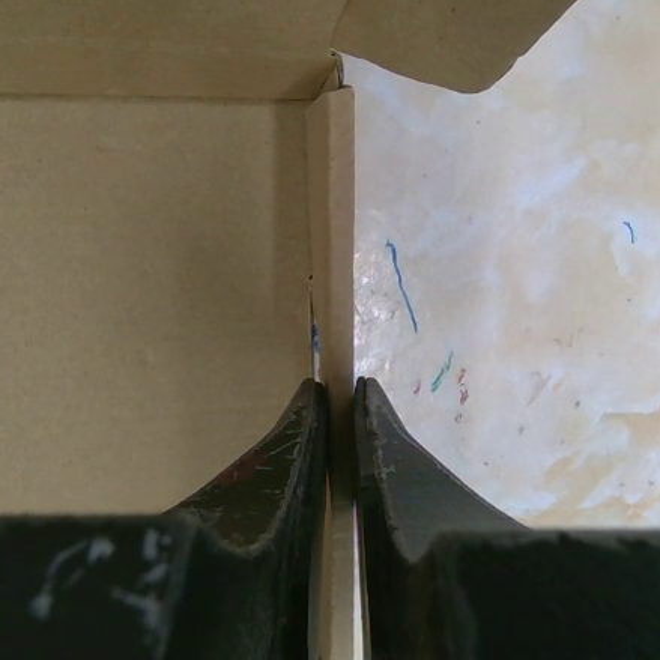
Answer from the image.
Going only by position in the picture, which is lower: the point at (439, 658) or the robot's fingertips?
In the picture, the point at (439, 658) appears lower than the robot's fingertips.
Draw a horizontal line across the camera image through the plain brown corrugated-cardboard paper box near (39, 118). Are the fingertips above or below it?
In the camera image, the fingertips are below the plain brown corrugated-cardboard paper box near (39, 118).
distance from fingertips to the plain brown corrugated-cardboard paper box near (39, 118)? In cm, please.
8.8 centimetres, roughly.
